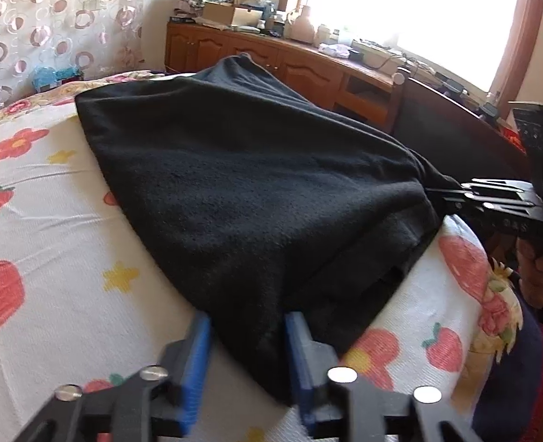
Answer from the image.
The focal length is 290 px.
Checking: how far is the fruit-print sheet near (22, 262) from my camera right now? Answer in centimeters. 11.9 cm.
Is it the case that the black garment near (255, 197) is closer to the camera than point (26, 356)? No.
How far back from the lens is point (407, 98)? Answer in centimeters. 59.6 cm.
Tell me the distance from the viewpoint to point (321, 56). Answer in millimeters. 1140 mm.
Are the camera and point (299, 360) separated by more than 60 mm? Yes.
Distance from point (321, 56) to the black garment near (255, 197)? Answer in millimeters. 1242 mm.
